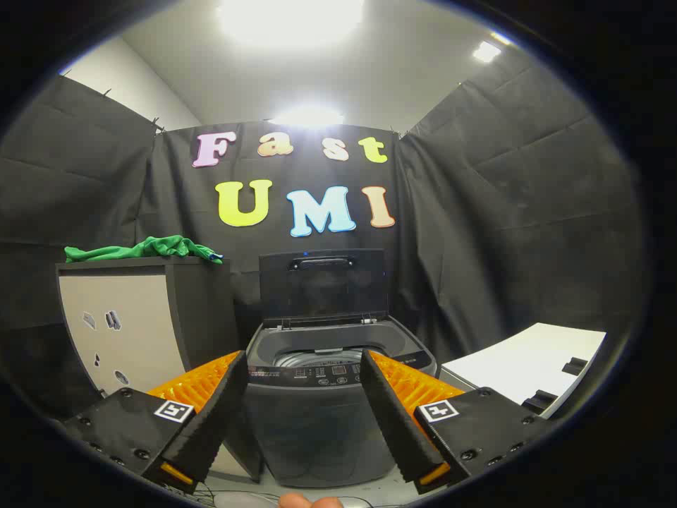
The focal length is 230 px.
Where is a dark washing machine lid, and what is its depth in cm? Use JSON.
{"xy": [323, 286], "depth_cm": 63.3}
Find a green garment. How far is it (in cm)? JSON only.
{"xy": [173, 245], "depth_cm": 33.6}
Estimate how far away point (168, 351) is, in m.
0.326
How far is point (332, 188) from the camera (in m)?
1.261
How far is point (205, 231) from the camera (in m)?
1.153
